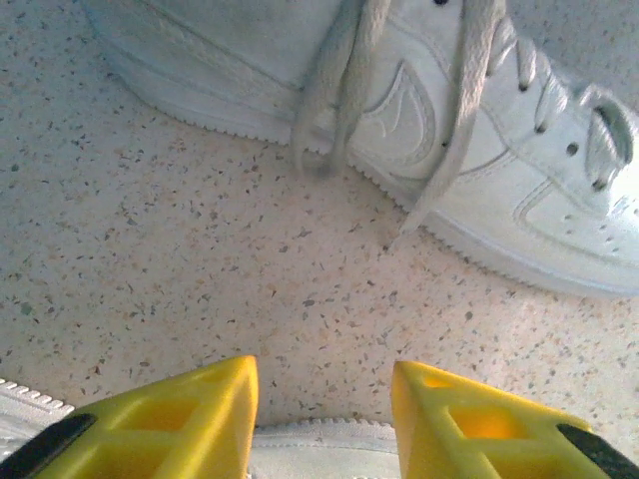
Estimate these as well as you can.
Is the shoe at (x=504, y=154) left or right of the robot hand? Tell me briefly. The lateral correction needed for the shoe at (x=504, y=154) is to the right.
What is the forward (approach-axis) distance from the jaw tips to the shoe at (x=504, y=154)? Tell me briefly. Looking down the gripper's axis, the fingertips are behind the shoe at (x=504, y=154) by 2.1 inches.
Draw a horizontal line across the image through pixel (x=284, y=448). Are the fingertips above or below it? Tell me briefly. In the image, the fingertips are above pixel (x=284, y=448).
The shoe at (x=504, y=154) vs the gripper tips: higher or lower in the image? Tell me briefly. The shoe at (x=504, y=154) is higher in the image.
